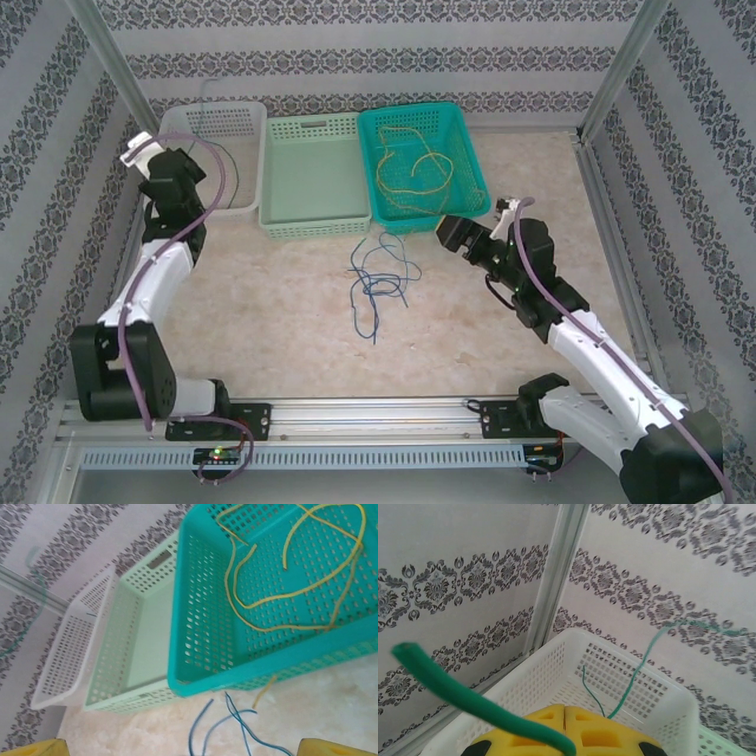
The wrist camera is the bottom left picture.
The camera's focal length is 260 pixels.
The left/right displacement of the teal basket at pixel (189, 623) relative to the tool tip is 9 millimetres to the right.
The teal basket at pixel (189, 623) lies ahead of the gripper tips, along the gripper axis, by 256 millimetres.
